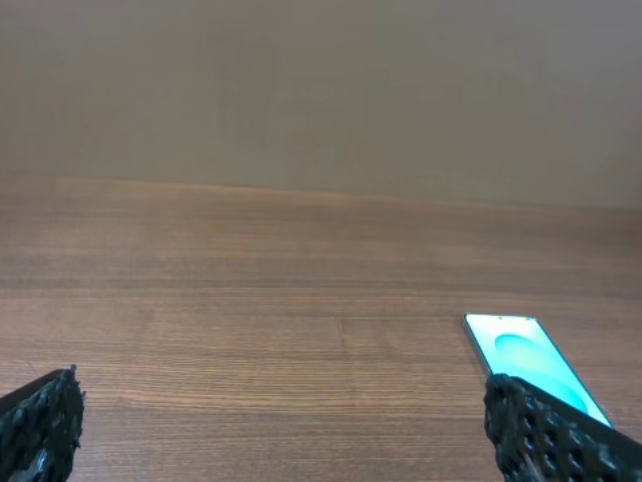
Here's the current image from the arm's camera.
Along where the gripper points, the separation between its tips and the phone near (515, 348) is 22 centimeters.
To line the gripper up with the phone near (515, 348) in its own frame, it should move 19 centimeters to the right and 17 centimeters down.
